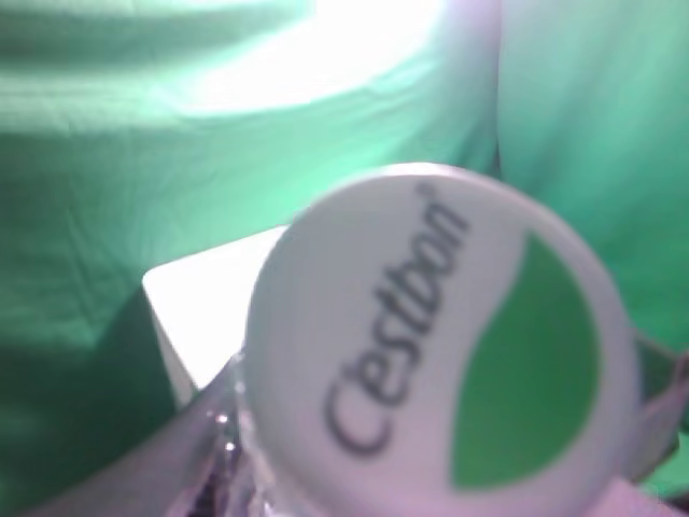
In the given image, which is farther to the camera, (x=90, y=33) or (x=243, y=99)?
(x=243, y=99)

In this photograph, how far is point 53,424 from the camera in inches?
22.63

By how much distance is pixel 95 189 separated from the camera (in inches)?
21.47

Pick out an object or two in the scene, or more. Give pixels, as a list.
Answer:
- water bottle (436, 345)
- round white lid (355, 312)

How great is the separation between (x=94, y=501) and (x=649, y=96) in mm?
699

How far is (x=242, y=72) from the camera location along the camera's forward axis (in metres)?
0.607

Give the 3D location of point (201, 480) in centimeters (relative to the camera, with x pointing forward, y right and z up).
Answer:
(6.8, -1.8, -3.0)

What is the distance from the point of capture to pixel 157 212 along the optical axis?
58.4 cm

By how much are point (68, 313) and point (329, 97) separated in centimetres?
38.4

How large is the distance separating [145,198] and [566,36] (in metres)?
0.552

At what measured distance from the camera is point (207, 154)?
23.44 inches

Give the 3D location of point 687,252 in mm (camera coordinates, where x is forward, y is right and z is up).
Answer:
(621, 399, -14)

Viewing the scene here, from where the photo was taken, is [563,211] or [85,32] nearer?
[85,32]

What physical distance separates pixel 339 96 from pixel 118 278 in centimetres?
33.6

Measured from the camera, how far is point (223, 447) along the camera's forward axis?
7.6cm

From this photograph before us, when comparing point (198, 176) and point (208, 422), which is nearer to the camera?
point (208, 422)

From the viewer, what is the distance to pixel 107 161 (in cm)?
54.3

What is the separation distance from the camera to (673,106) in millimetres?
596
